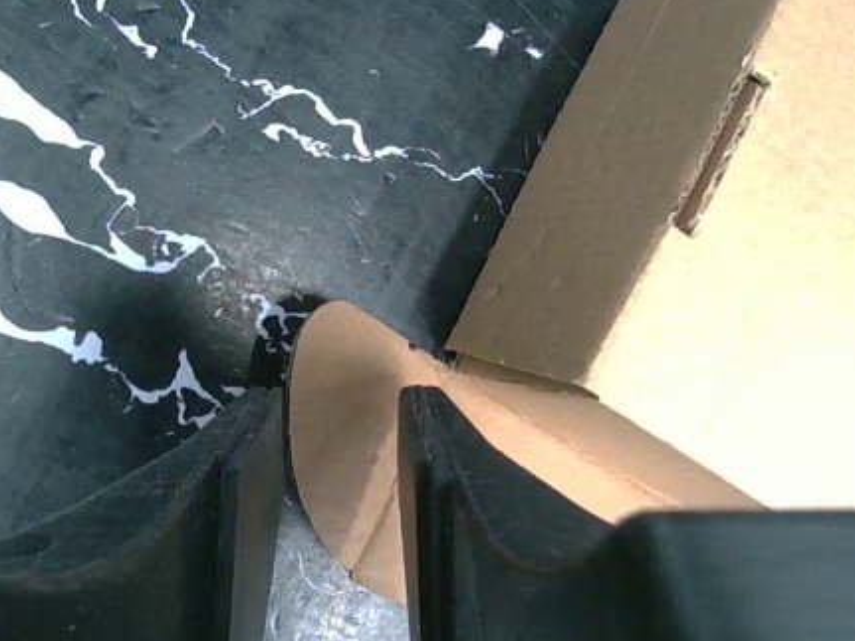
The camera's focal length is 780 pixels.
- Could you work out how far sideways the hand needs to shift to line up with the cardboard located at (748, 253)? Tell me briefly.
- Roughly 6.9 centimetres right.
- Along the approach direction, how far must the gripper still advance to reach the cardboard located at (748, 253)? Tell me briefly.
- Approx. 0.6 centimetres.
